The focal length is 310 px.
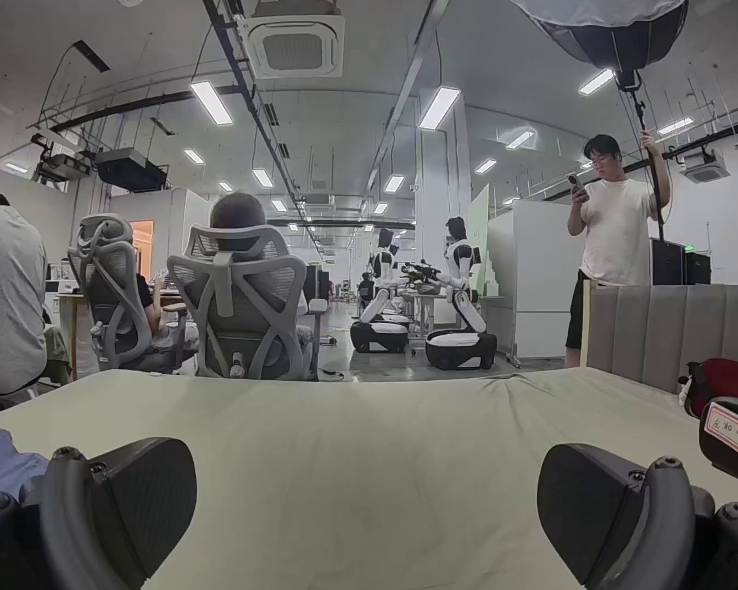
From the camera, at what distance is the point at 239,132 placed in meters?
6.382

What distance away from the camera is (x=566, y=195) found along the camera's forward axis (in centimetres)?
727.3

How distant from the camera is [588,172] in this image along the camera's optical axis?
260.60 inches

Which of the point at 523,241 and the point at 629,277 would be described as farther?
the point at 523,241

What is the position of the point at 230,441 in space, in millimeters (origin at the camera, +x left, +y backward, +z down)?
(292, -571, 309)

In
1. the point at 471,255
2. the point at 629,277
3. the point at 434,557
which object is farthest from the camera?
the point at 471,255

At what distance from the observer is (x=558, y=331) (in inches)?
118.24

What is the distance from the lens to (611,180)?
4.416 feet

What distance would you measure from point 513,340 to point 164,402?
3157 millimetres

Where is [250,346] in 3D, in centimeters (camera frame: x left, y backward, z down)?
(45.1, -112.7, 19.4)

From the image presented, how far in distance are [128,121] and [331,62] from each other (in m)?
6.019

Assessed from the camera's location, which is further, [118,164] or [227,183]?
[227,183]

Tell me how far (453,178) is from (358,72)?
9.321 feet

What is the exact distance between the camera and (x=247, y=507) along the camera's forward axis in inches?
14.49

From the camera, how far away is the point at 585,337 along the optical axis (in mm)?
1135

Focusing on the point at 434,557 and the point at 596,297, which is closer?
the point at 434,557

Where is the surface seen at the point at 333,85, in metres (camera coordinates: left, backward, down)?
(0.731, -5.507, -4.336)

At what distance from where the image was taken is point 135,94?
162.34 inches

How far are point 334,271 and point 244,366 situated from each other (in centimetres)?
697.9

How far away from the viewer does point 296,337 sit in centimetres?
121.1

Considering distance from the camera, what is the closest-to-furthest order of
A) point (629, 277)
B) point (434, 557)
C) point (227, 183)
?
point (434, 557) → point (629, 277) → point (227, 183)

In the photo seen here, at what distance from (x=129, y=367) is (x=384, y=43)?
18.628ft

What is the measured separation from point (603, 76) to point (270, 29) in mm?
6043
